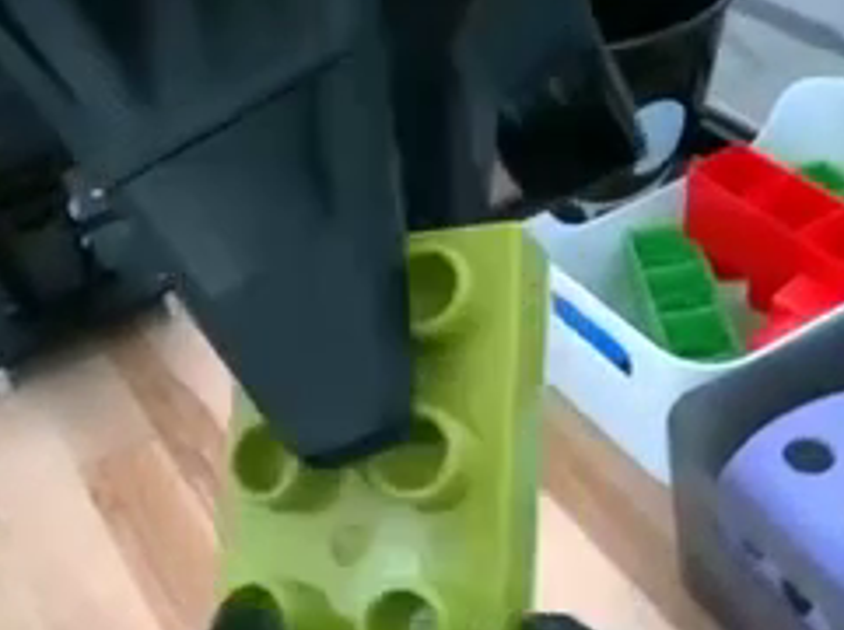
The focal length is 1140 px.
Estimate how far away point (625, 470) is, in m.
0.506
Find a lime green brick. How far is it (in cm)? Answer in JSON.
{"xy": [386, 544], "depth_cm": 10.5}
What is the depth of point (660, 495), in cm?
49.4
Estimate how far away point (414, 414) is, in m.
0.106
